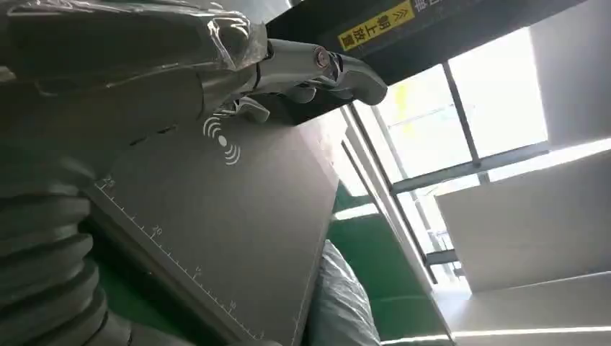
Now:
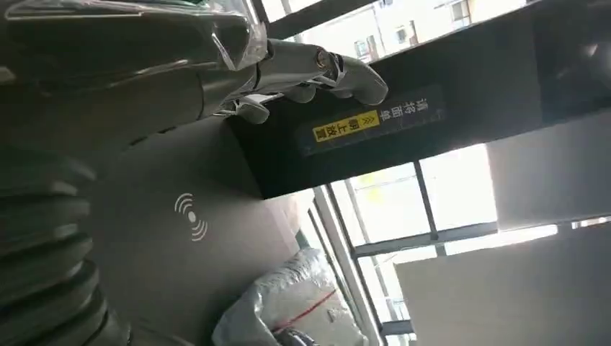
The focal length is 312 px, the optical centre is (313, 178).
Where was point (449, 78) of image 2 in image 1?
out of view
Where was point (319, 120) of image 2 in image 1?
[344, 24]
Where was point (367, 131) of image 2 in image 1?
[400, 28]
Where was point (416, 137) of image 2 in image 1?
[458, 26]
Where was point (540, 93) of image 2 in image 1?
out of view
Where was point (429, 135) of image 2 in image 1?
[474, 21]
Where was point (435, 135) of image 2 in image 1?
[482, 20]
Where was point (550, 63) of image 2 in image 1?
out of view
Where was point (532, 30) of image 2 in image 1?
out of view
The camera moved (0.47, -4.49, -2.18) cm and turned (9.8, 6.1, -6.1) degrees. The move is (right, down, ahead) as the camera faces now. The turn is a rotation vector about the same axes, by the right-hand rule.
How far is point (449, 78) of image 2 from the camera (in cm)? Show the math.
Match in image 1: out of view, so can't triangulate
Depth ≈ 42.7 cm
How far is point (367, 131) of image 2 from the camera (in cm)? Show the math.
Match in image 1: (400, 28)
Lens distortion: small
With the camera's turn undone = (400, 28) rotated by (-9.8, -6.1, 6.1) degrees = (372, 99)
Shift in y = 99 − 131 = -32 px
Pixels from centre = 99 − 178 = -79 px
Depth = (focal length × move down − pixels from centre × move ahead) / shift = (312 × (-4.49) − (-79) × (-2.18)) / (-32) = (-1400.88 − 172.22) / (-32) = -1573.1 / (-32) = 49.2 cm
